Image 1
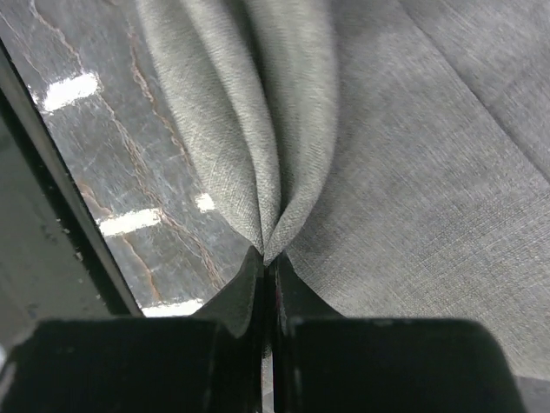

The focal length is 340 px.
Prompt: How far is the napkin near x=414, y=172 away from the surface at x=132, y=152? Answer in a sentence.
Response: The distance is about 13.5 cm.

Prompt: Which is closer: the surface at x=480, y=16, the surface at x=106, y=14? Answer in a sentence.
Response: The surface at x=480, y=16 is nearer the lens.

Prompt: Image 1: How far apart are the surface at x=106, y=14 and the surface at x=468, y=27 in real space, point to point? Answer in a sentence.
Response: My estimate is 14.9 cm.

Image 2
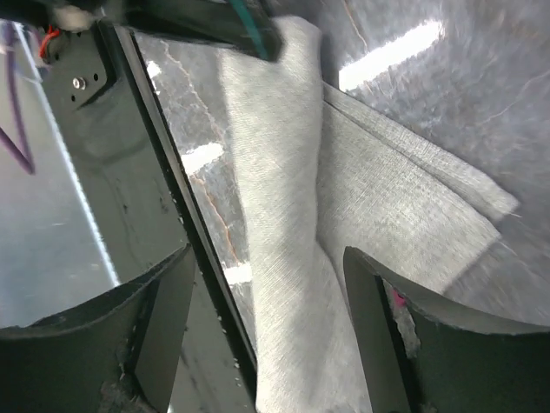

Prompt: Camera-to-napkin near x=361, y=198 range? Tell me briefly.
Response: Around 20.8 cm.

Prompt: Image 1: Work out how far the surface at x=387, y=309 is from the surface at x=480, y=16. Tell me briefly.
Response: Around 13.4 cm.

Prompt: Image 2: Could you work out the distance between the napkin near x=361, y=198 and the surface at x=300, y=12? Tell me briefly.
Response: Best guess: 11.7 cm.

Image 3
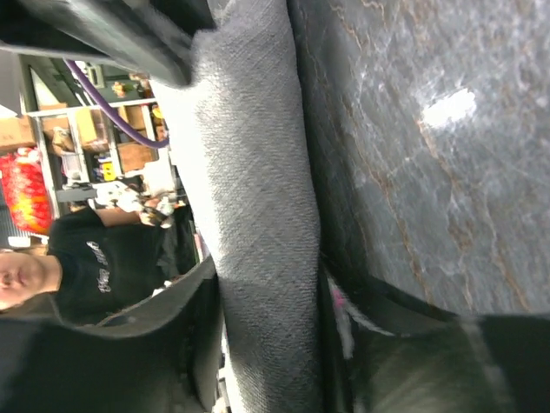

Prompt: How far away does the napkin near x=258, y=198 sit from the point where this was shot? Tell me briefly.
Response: 10.1 cm from the camera.

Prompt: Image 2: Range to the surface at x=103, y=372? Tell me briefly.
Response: Somewhere near 6.9 cm.

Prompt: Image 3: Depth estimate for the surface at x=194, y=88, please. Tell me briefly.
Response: Maybe 10.1 cm.

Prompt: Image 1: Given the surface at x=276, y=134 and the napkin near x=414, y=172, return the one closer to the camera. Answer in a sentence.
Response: The surface at x=276, y=134 is the nearer one.

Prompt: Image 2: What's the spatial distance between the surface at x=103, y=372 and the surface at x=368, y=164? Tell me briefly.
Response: 17.1 cm or so.

